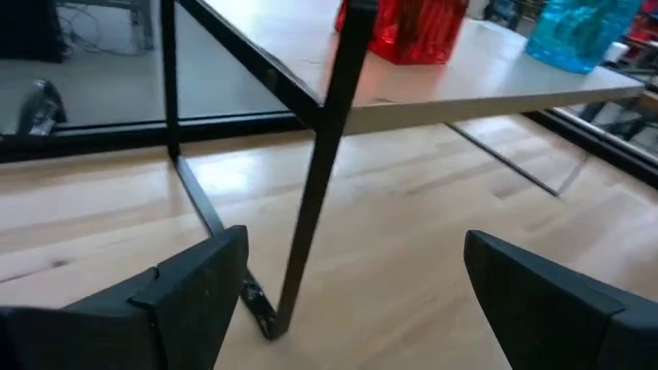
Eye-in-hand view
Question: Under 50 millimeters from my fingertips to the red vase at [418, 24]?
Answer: no

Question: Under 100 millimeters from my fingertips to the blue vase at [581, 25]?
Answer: no

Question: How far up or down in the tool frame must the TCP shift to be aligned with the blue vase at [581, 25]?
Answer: up 89 millimeters

